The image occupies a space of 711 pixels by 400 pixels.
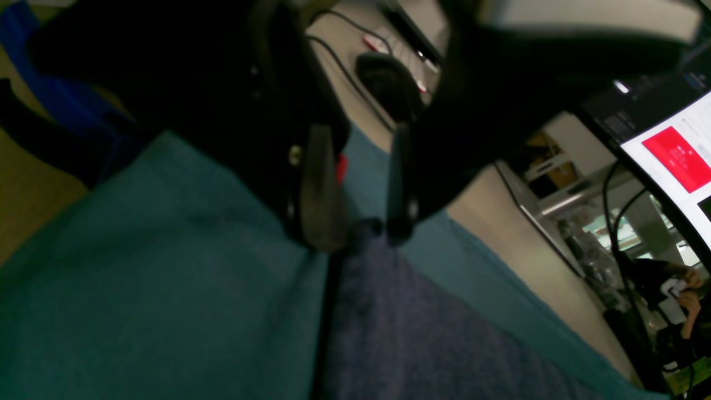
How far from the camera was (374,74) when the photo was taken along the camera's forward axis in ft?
0.97
